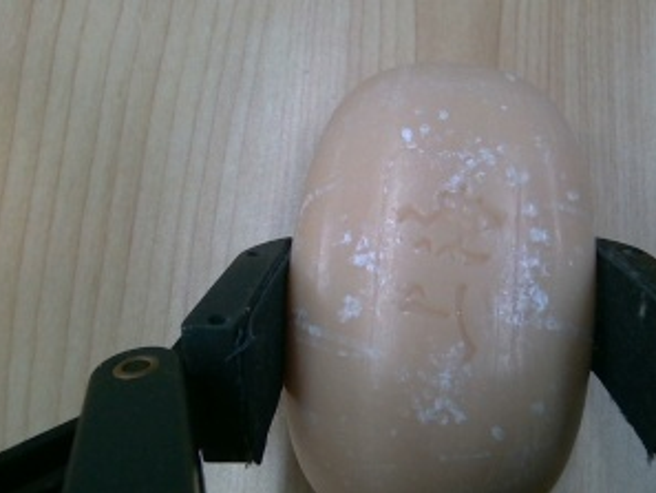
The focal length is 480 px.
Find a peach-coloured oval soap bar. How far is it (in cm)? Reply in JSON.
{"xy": [442, 281], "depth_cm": 7.4}
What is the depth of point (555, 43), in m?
0.12
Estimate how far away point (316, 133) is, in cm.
11.6
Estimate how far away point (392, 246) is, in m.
0.07
